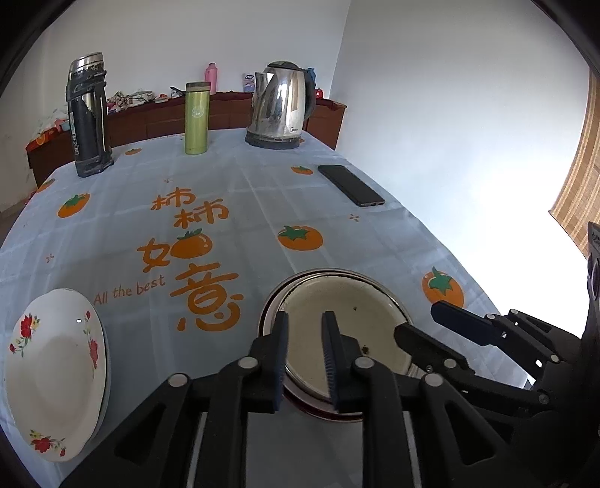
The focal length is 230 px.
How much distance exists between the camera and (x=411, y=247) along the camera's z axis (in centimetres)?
34.8

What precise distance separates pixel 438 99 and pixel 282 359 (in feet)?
5.921

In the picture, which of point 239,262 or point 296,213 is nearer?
point 239,262

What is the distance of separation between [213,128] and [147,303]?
2183 millimetres

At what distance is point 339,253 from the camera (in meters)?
0.308

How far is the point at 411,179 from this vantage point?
1.566 m

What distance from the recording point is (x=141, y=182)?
362mm

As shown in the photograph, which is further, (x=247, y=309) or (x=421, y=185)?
(x=421, y=185)

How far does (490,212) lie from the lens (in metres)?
1.017

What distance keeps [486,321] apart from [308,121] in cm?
246.0

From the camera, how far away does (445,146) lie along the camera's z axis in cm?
120.2

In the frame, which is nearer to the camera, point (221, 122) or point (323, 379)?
point (323, 379)

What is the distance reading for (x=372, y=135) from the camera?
1844mm

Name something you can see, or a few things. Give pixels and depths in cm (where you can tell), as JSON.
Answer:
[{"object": "green tumbler", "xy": [197, 118], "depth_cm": 42.3}, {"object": "dark thermos", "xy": [88, 116]}, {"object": "steel kettle", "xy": [279, 107], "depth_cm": 50.3}]

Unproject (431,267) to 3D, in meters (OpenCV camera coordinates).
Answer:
(0.202, 0.014, 0.323)

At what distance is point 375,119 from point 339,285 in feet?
6.935

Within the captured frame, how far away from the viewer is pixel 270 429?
0.146 m

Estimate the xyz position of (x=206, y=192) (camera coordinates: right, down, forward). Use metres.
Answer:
(-0.165, -0.113, 0.361)
